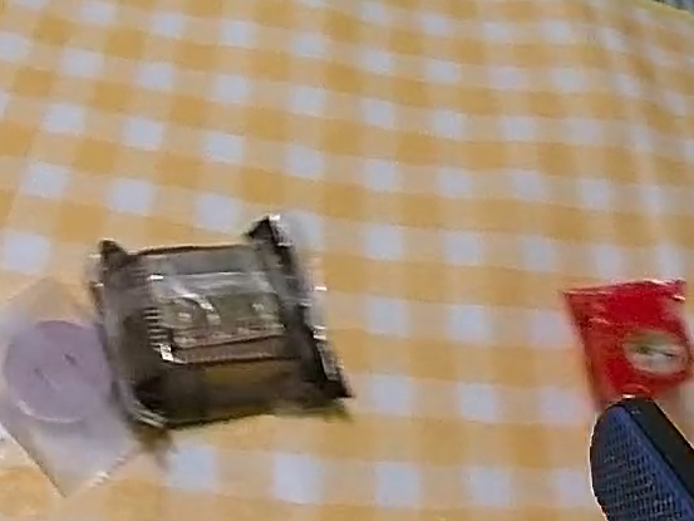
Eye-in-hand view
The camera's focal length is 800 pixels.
If the dark foil snack packet at pixel <212, 332> should be pushed toward the red snack packet at pixel <634, 339>, do the fingers go on its right or left side in the camera image?
a) left b) right
a)

Would a small pan to the right move the red snack packet at pixel <634, 339> closer to the edge of the picture?
a) no b) yes
a)

